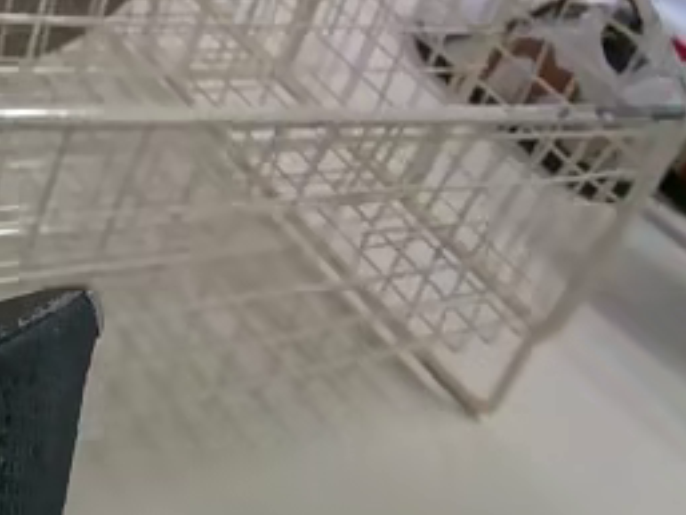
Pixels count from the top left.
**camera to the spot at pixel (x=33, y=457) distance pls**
~3.3 in.

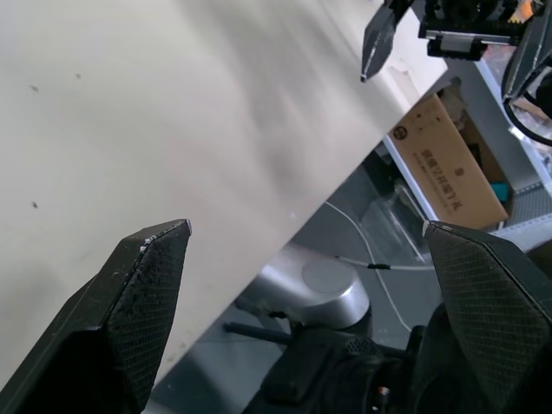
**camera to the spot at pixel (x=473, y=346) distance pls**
~3.1 in.

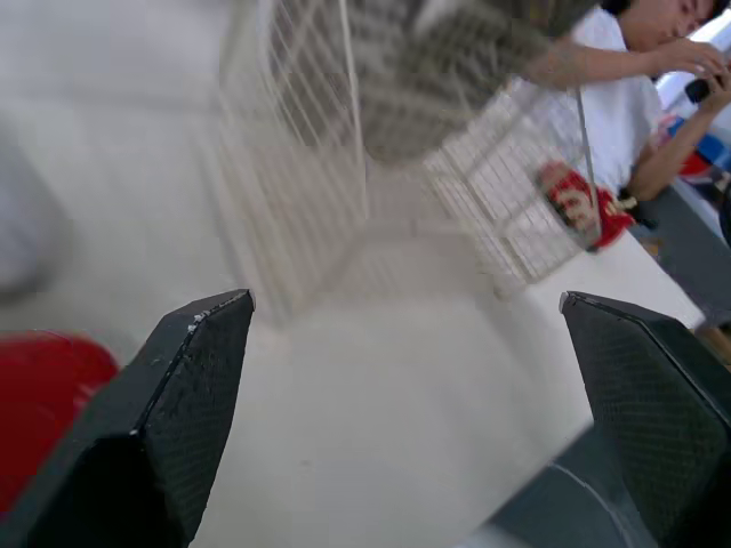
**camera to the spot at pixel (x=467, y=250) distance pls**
~17.5 in.

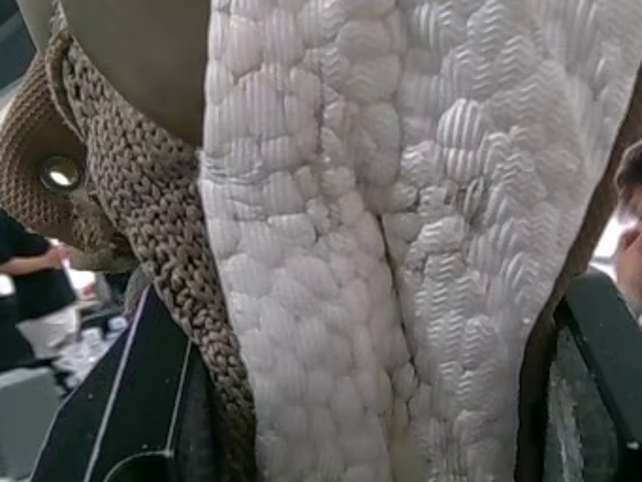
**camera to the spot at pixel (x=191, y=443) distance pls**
~2.6 in.

